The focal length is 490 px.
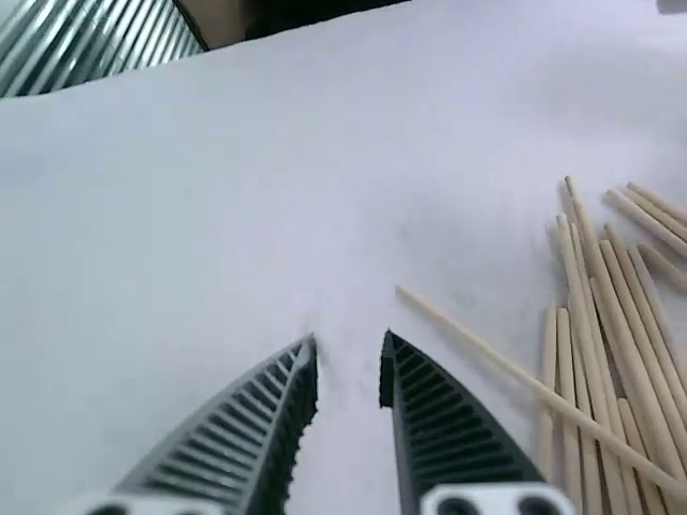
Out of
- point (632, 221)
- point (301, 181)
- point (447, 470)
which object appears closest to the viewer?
point (447, 470)

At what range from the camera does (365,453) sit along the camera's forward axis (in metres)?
0.213

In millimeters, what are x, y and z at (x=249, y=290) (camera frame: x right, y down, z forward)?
(-46, 21, 266)

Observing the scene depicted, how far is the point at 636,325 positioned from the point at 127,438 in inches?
9.49

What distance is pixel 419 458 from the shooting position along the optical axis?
0.093 m

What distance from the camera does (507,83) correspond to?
0.292m

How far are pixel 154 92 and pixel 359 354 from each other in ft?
0.893

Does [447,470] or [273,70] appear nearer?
[447,470]

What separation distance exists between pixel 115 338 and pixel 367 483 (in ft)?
0.520

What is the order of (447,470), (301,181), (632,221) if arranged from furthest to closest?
1. (301,181)
2. (632,221)
3. (447,470)

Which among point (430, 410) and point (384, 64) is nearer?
point (430, 410)

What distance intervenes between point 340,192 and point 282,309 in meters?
0.077

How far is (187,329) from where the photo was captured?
263mm

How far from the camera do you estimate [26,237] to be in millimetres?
330

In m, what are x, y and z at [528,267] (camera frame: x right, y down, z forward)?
(0.094, 0.007, 0.234)

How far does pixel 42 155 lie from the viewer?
1.232 feet

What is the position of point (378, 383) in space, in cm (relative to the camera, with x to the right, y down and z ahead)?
(2.1, 6.1, 22.6)

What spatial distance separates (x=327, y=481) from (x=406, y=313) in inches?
3.27

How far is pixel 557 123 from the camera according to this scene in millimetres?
270

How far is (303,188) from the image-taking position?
29.2cm

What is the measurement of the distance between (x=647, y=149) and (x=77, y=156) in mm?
368

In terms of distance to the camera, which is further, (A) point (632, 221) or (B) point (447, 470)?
(A) point (632, 221)

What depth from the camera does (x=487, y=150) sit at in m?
0.272
